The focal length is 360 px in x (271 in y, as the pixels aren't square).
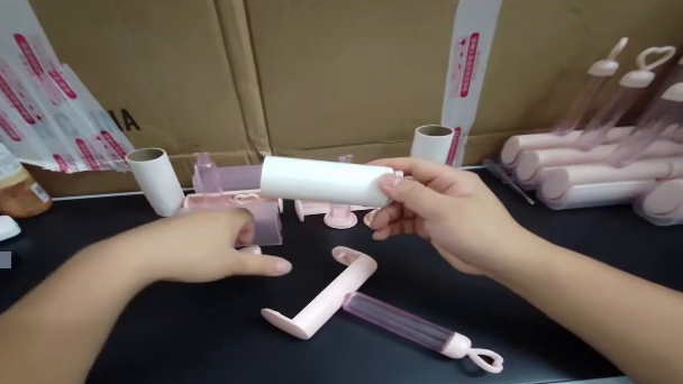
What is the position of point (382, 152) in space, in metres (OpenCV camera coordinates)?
(0.052, -0.065, 0.513)

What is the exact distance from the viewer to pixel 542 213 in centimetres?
45.8

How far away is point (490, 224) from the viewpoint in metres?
0.25

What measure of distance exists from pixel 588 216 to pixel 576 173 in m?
0.07

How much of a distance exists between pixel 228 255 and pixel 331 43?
0.32m

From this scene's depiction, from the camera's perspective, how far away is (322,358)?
264mm

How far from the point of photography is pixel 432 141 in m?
0.45

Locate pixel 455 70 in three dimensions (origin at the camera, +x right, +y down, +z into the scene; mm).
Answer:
(126, -176, 473)

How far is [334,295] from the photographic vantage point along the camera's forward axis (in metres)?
0.28

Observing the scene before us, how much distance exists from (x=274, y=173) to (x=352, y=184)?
6.0 centimetres

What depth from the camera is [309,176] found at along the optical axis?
27.8 centimetres

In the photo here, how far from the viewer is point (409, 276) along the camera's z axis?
1.171 feet

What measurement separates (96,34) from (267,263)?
13.32 inches

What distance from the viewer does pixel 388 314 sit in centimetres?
27.6

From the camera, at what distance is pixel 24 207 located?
16.15 inches

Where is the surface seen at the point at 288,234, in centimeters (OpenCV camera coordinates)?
(-6.1, 6.4, 40.4)
